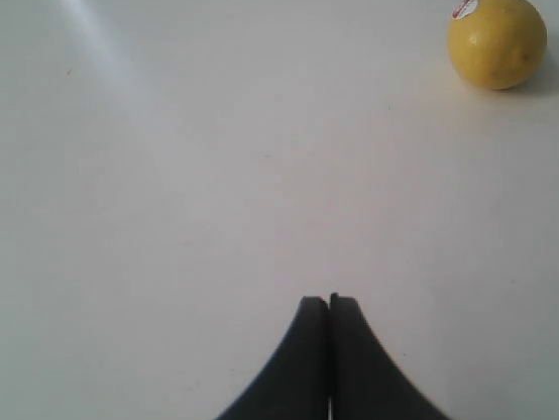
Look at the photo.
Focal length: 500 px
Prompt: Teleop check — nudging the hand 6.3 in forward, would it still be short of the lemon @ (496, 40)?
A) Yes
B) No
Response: A

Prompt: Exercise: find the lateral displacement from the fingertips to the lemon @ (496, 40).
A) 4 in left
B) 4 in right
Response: B

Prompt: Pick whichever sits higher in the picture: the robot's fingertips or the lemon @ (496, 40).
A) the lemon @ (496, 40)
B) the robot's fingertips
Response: A

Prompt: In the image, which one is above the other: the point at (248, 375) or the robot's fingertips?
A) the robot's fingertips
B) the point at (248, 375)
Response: A

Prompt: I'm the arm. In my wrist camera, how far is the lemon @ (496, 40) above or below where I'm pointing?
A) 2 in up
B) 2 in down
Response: A

